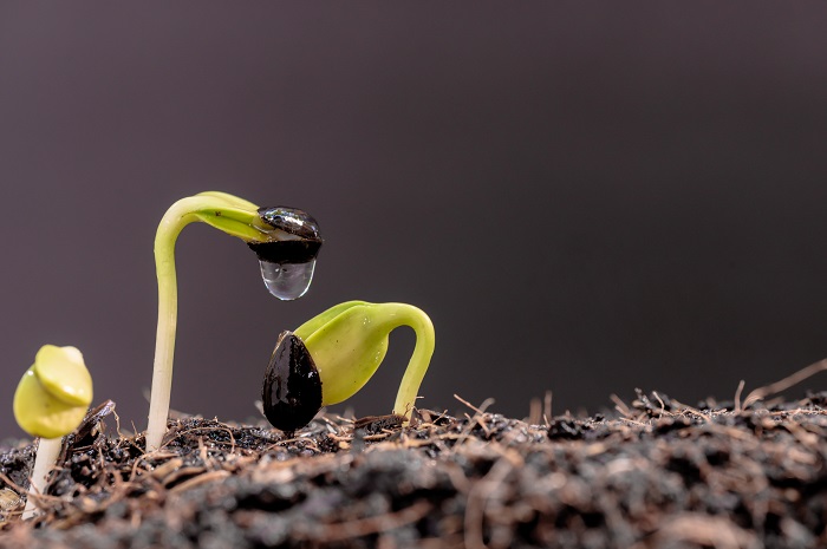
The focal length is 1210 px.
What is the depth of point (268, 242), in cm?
12.4
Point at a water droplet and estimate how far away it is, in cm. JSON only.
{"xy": [287, 279], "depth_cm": 12.7}
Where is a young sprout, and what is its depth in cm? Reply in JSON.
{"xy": [265, 239], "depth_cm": 12.4}
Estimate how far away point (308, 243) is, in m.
0.124
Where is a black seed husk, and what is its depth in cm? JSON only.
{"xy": [291, 385], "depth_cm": 12.3}
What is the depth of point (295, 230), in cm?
12.4
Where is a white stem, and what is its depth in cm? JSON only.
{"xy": [41, 471], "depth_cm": 11.5}
